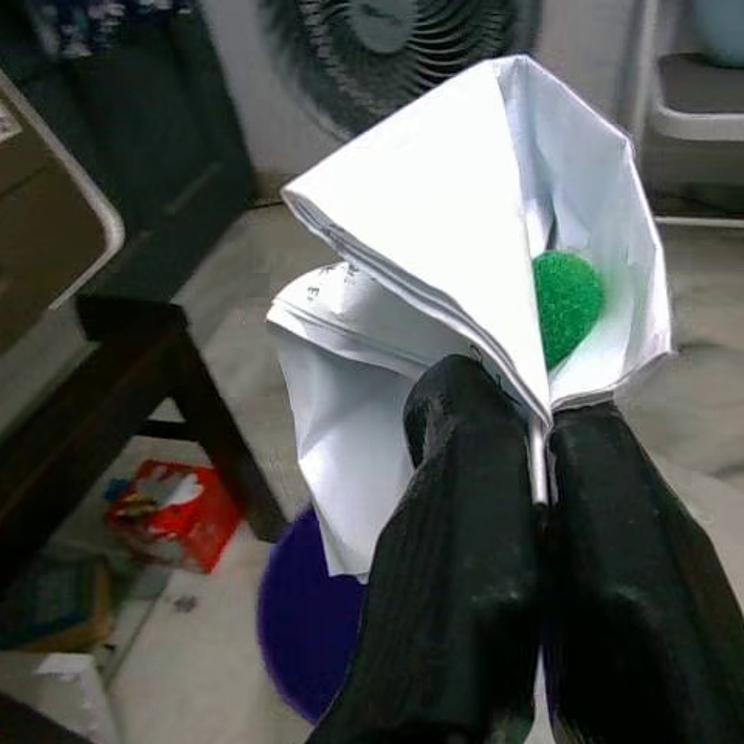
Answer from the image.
the small red carton near <177, 518>, width
Use cm. A rough figure will do. Just the number. 16
Please report the distance between the lens and the small green ball near <566, 282>. Use cm. A rough figure will do. Just the number. 10
